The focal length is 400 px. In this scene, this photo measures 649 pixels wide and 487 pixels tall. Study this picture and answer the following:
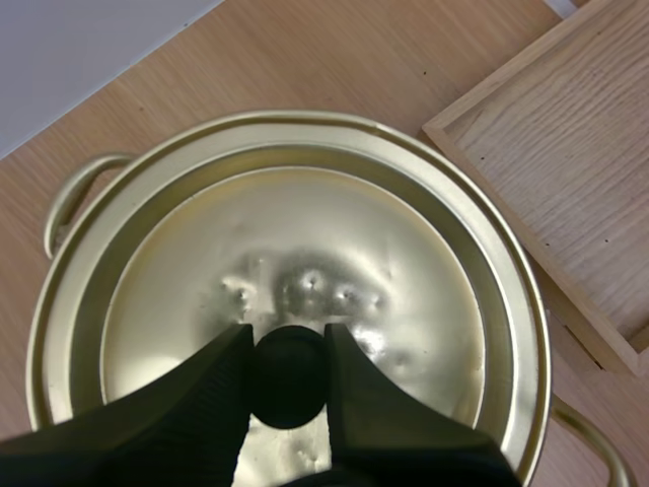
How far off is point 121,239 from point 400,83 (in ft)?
0.586

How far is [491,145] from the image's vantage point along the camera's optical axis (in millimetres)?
220

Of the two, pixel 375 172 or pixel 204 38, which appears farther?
pixel 204 38

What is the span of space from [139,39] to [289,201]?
181 mm

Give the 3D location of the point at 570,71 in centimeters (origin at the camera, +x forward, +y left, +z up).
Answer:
(22.5, -13.8, 9.6)

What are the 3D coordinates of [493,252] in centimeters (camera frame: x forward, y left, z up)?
(13.9, -5.8, -0.5)

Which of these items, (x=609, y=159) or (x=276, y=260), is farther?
(x=609, y=159)

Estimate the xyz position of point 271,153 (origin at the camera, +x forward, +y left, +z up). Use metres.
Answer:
(0.142, 0.021, 0.030)

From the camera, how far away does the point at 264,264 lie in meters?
0.145

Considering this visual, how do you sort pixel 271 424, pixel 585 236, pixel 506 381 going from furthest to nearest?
pixel 585 236
pixel 506 381
pixel 271 424

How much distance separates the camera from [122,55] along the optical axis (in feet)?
0.798

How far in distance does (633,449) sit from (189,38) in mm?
342

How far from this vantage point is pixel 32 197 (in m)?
0.233

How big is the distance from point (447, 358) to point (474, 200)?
58 millimetres

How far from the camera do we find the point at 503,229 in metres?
0.138

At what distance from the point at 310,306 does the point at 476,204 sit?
0.070 m

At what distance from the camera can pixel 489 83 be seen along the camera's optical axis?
21.0cm

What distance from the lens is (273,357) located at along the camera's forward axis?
0.379 ft

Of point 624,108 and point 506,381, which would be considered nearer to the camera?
point 506,381

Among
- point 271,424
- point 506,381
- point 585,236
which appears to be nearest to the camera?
point 271,424

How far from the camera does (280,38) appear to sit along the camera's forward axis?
0.801ft

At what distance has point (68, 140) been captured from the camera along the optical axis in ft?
0.781

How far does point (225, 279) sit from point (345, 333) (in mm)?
51
